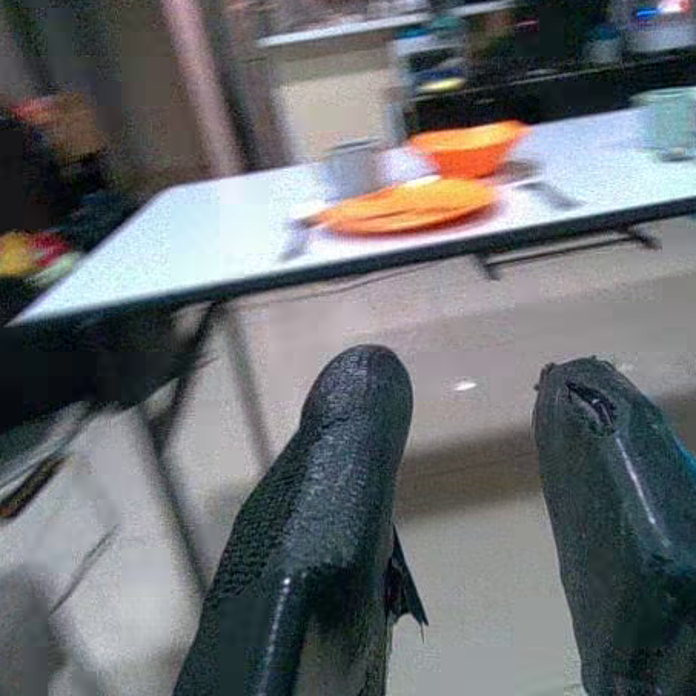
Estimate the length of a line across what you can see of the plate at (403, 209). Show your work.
Physical span ≈ 20.9 cm
Edge pixels: (328, 228), (492, 187)
Span in pixels = √((492 - 328)² + (228 - 187)²) = 169 px
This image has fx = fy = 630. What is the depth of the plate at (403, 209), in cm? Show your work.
Depth = focal length × physical span / span in pixels = 630 × 20.9 / 169 = 77.9 cm
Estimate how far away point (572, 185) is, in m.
0.803
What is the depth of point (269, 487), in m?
0.068
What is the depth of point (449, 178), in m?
0.828
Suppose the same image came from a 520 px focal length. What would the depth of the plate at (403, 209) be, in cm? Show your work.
Depth = focal length × physical span / span in pixels = 520 × 20.9 / 169 = 64.3 cm
